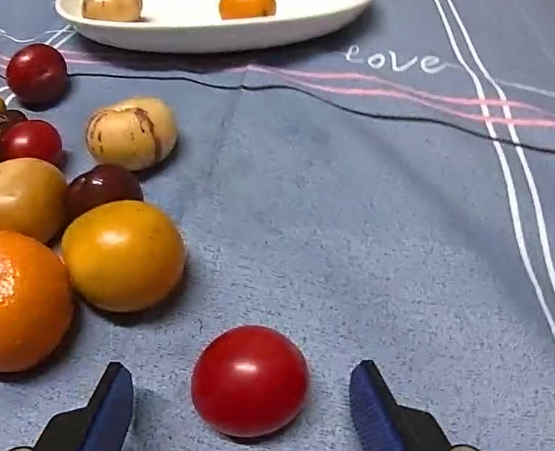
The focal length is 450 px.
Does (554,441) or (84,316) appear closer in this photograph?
(554,441)

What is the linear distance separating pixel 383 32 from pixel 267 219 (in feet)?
0.692

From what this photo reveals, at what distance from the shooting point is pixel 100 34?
25.6 cm

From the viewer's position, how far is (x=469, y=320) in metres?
0.143

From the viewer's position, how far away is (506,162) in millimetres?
205

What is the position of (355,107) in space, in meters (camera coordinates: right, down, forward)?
(0.042, -0.064, 0.234)

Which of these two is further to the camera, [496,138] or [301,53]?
[301,53]

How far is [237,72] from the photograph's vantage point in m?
0.261

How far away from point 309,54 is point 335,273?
178mm

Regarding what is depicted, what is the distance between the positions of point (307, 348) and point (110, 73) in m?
0.220

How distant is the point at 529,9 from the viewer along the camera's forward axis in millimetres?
381

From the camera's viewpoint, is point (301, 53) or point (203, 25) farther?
point (301, 53)

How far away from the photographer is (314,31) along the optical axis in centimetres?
26.6

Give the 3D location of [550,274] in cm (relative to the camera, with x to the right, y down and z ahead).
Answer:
(11.3, 1.8, 16.0)

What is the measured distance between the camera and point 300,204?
0.183 meters

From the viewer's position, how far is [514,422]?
0.381ft

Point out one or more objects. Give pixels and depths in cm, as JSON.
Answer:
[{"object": "yellow-orange fruit", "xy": [123, 256], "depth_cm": 12.8}, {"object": "small red tomato", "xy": [250, 383], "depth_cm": 10.7}]

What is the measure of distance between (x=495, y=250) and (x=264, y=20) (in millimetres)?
176
